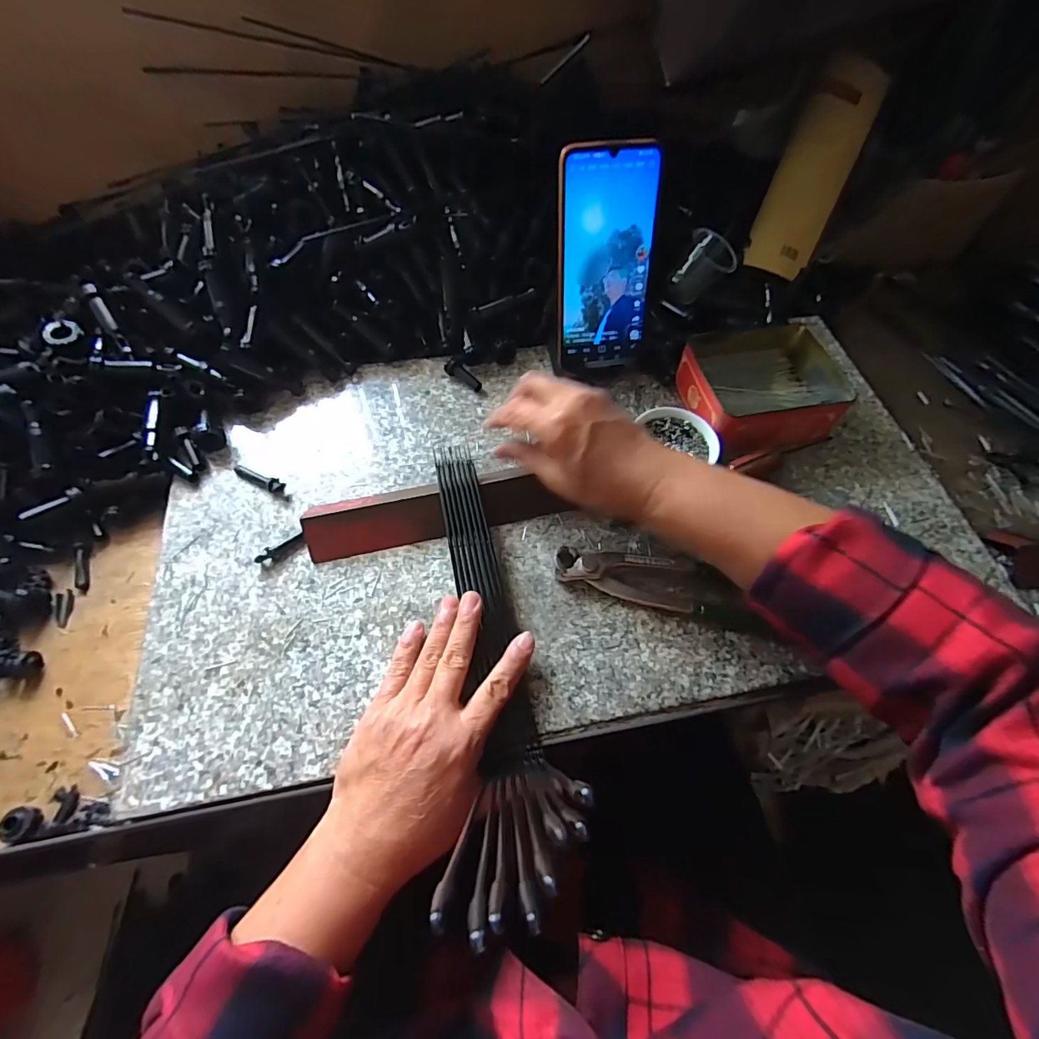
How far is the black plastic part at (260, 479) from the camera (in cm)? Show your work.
Edges: (233, 471), (285, 490)
Actual span across the line of sight: about 4.4 cm
Span in the image = sqrt((285 - 233)^2 + (490 - 471)^2) = 55 px
Focal length: about 490 px
Depth = focal length * actual span / span in the image = 490 * 4.4 / 55 = 39.2 cm
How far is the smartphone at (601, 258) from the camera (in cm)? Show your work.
Edges: (610, 141), (607, 368)
Actual span across the line of sight: about 18.7 cm
Span in the image = sqrt((610 - 607)^2 + (368 - 141)^2) = 227 px
Depth = focal length * actual span / span in the image = 490 * 18.7 / 227 = 40.4 cm
